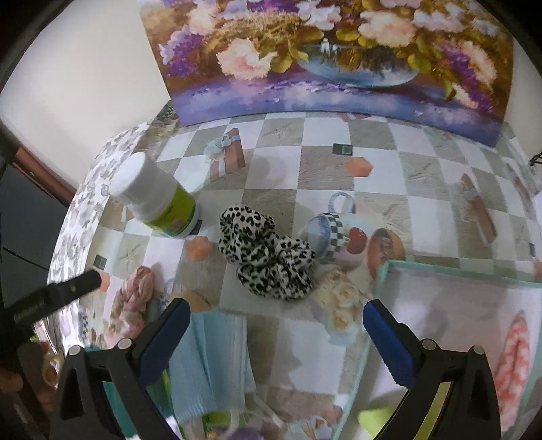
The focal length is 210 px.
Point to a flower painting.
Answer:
(339, 58)

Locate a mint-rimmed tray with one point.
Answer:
[451,305]

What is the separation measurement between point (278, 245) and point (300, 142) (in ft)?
0.490

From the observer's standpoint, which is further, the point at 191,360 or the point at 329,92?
the point at 329,92

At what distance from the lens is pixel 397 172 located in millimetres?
203

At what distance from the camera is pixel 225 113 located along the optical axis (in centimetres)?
29.7

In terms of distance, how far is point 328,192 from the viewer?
213 millimetres

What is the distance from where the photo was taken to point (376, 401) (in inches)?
4.93

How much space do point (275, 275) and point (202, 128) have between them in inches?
11.38

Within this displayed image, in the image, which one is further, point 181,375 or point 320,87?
point 320,87

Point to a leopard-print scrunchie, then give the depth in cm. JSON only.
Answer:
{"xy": [266, 252], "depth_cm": 17.2}

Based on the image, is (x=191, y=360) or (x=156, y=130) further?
(x=156, y=130)

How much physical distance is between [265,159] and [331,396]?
0.271 m

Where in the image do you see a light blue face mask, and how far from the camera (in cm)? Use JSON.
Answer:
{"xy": [210, 359], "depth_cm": 13.7}

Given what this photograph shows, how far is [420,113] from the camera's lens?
213mm

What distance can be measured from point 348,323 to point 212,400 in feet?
0.420

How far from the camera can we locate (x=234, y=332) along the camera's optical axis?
0.517 ft

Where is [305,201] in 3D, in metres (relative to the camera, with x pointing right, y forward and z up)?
(0.032, 0.215, 0.039)

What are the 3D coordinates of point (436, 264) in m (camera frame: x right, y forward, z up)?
(0.161, 0.160, -0.026)

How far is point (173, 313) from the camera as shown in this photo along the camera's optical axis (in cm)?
8.7

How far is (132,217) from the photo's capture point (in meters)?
0.263
